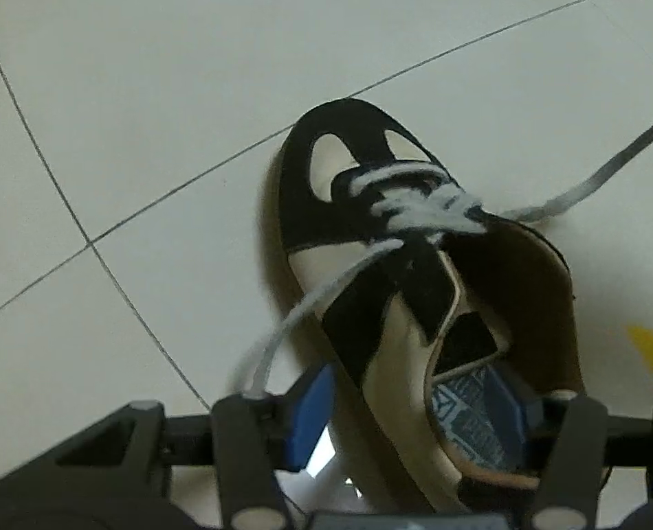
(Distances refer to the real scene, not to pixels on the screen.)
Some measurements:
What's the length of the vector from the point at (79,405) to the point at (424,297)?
About 169 millimeters
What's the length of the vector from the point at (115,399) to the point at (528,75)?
About 400 millimeters
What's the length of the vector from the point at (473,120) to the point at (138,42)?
About 252 millimeters
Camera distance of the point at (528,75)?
About 401 millimeters
